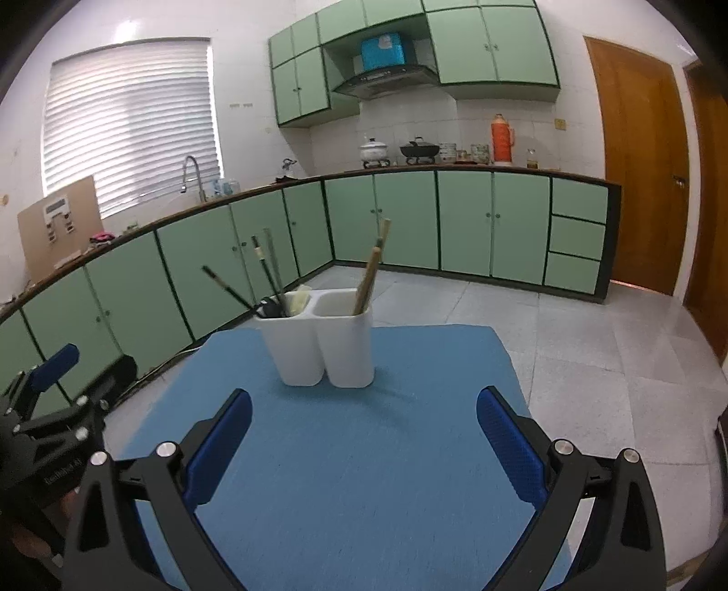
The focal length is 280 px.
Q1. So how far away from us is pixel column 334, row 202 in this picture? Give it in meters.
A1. 2.075

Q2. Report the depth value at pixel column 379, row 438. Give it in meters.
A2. 0.296

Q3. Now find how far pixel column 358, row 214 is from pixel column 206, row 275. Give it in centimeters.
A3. 117.8

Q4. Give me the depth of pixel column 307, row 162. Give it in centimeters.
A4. 250.8

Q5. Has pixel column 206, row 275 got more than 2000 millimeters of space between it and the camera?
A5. nope

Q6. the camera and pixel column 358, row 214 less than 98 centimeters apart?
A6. nope

